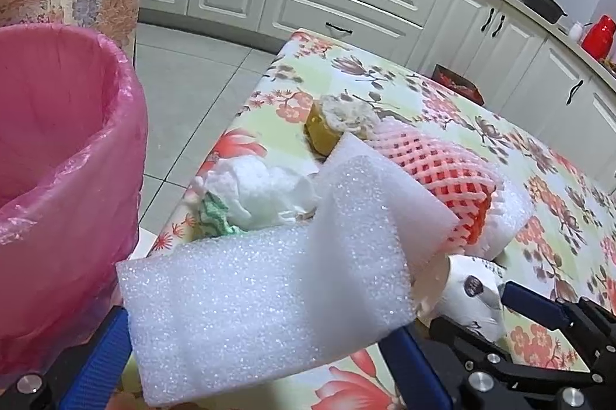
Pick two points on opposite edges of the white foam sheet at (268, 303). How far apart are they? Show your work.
Real size ≈ 5.1 cm
Edges: (238, 234), (299, 371)
Size in pixels = √((299 - 238)² + (371 - 234)²) = 150 px
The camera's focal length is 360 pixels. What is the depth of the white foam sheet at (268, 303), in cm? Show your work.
Depth = focal length × real size / size in pixels = 360 × 5.1 / 150 = 12.2 cm
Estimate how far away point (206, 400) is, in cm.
16.4
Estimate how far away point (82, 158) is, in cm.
13.8
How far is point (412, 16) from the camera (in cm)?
133.7
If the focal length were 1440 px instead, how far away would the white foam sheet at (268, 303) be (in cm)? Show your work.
Depth = focal length × real size / size in pixels = 1440 × 5.1 / 150 = 49.0 cm
